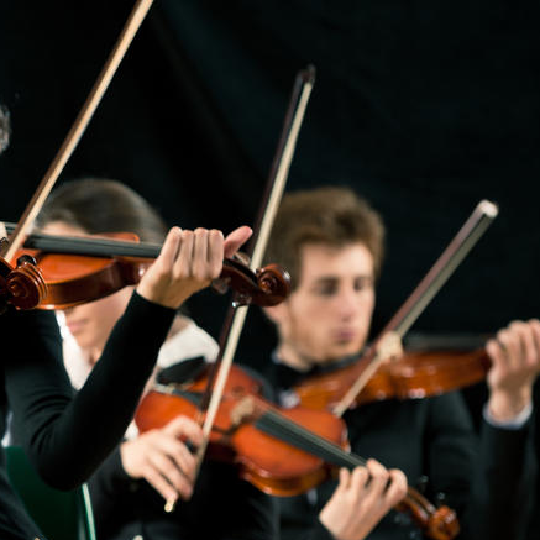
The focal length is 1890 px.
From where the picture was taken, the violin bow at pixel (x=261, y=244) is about 2.8 m away.
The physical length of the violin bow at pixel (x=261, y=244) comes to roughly 0.7 m.
